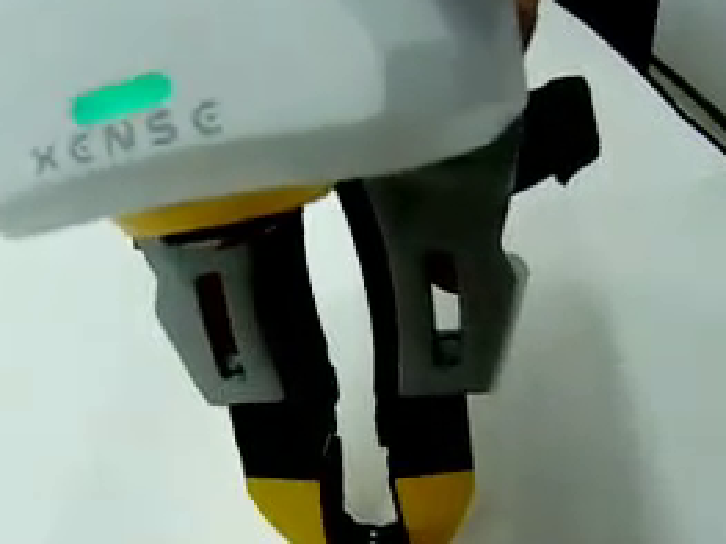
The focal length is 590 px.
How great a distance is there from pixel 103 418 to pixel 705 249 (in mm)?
305

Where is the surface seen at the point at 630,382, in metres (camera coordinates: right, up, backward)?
(0.106, -0.039, -0.210)

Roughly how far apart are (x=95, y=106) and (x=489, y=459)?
0.578ft

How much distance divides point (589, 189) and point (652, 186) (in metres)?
0.04

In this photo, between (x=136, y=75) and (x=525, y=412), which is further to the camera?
(x=525, y=412)

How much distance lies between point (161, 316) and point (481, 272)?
7.6cm

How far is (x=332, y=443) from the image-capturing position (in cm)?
14.9

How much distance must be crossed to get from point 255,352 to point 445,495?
0.06 m

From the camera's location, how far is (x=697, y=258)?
10.59 inches

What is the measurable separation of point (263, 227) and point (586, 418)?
0.14 m

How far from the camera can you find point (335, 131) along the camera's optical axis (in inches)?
1.83

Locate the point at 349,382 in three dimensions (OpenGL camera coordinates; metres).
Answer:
(-0.005, -0.043, -0.223)

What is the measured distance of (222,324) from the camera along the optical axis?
138mm

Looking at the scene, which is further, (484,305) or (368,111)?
(484,305)

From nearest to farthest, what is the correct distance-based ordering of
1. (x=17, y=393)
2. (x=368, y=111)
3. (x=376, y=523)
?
1. (x=368, y=111)
2. (x=376, y=523)
3. (x=17, y=393)

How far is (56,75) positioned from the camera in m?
0.05

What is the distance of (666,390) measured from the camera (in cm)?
20.5

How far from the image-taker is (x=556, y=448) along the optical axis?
0.622 ft

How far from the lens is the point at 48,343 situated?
266mm

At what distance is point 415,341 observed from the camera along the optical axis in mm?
124

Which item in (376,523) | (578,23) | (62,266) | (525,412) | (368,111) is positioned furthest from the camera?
(578,23)

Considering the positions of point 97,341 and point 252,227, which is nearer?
point 252,227

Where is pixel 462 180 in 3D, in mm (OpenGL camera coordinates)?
(19, 18, -109)
